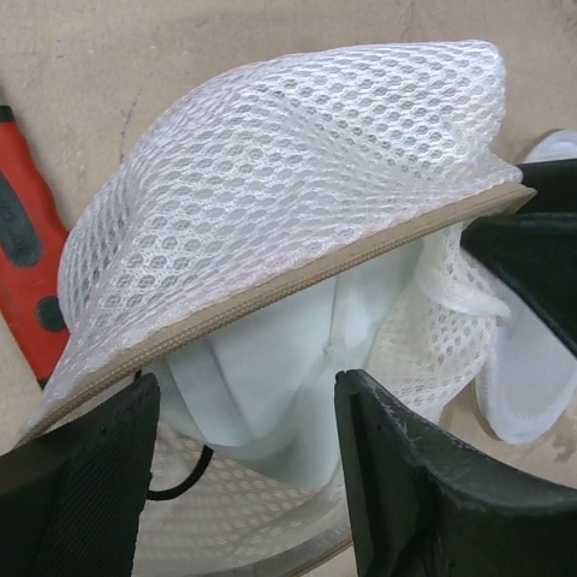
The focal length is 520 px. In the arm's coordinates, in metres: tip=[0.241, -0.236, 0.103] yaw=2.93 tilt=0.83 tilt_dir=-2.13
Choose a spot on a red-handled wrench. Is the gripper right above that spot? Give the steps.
Red-handled wrench: at (0, 192)
Going straight down, the gripper lands at: (249, 376)
Error right in the image ≈ -0.075 m
Error up in the image ≈ 0.060 m
Image right, in the arm's axes = (cos(yaw), sin(yaw)) = (cos(2.93), sin(2.93)) = (-0.978, 0.210)
Image up, in the arm's axes = (-sin(yaw), cos(yaw)) = (-0.210, -0.978)
Move = error right × image right + error up × image up = -0.075 × (-0.978, 0.210) + 0.060 × (-0.210, -0.978) = (0.061, -0.074) m
Target = tip + move = (0.241, -0.236) + (0.061, -0.074) = (0.302, -0.310) m
Length of the move = √(0.061² + (-0.074)²) = 0.096 m
Lined up (within 0.02 m)? 0.096 ≥ 0.02, so no
